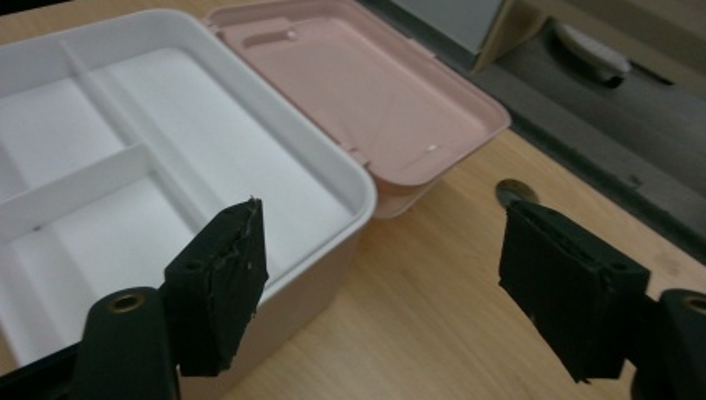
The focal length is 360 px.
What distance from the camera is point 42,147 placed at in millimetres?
201

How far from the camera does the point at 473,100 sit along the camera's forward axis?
1.018ft

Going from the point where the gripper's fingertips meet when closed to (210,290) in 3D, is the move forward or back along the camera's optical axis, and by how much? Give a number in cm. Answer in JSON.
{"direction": "back", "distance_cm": 4.7}

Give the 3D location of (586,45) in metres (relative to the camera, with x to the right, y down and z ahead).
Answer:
(1.034, -0.677, 1.582)

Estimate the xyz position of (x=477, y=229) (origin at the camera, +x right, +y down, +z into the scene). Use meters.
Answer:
(0.118, 0.028, 0.343)

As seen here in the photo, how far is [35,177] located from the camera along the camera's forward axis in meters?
0.190

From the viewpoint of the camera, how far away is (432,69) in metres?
0.326

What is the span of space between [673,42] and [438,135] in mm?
1248

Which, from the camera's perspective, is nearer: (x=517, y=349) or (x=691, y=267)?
(x=517, y=349)

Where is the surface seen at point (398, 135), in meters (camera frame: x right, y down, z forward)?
(0.035, -0.048, 0.276)

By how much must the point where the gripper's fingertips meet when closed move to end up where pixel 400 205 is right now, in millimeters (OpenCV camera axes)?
(23, -2, 128)

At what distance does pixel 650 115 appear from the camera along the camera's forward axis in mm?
1528

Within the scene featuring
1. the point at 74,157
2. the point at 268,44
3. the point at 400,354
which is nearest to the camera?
the point at 74,157

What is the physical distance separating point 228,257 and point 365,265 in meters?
0.239

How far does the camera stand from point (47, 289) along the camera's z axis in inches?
6.48

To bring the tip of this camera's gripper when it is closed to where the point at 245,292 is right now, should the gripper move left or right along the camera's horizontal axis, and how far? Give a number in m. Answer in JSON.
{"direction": "left", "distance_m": 0.033}

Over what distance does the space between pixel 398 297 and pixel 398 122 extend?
140 millimetres

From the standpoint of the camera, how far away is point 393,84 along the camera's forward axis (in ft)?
1.039

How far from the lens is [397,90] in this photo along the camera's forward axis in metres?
0.311

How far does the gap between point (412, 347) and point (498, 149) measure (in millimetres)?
251

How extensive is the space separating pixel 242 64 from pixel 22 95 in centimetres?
13.3

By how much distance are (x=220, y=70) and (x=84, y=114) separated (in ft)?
0.285

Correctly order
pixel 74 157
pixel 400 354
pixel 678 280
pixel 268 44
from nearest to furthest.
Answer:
1. pixel 74 157
2. pixel 400 354
3. pixel 268 44
4. pixel 678 280

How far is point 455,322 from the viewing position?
28.7 cm

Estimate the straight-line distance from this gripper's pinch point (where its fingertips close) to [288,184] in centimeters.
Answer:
11.1

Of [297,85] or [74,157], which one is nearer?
[74,157]
